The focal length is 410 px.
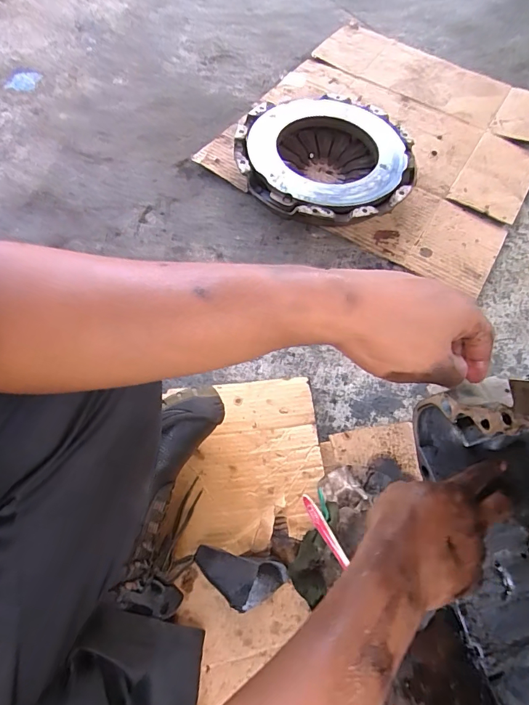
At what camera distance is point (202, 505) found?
0.482 metres

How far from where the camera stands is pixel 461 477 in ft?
1.183

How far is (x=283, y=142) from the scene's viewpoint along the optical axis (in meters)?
0.753

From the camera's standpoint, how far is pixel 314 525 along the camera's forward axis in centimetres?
44.0

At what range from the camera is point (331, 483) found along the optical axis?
1.534 ft

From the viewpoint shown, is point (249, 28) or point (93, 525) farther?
point (249, 28)

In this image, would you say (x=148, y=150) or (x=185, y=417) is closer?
(x=185, y=417)

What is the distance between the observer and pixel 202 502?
1.588 feet

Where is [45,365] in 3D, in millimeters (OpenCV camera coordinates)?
(-126, 7, 241)

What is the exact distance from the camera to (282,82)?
0.854 meters

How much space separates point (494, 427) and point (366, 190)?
0.476 meters

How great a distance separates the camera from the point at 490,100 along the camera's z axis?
2.799 ft

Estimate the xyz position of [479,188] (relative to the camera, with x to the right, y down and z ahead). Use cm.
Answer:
(38.9, -29.7, 72.3)

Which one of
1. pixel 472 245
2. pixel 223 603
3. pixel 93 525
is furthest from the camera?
pixel 472 245

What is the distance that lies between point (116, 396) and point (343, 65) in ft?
3.081

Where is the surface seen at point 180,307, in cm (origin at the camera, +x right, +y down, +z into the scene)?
(-4.7, -2.6, 23.1)

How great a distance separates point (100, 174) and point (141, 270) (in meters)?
0.590

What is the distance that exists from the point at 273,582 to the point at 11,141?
2.771ft

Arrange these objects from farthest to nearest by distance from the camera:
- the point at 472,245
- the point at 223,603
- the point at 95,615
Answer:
the point at 472,245, the point at 223,603, the point at 95,615

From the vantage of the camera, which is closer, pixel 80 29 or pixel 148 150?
pixel 148 150

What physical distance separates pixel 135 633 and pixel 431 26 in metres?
1.345

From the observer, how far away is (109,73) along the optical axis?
0.857 meters

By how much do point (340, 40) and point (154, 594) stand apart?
112.8 cm
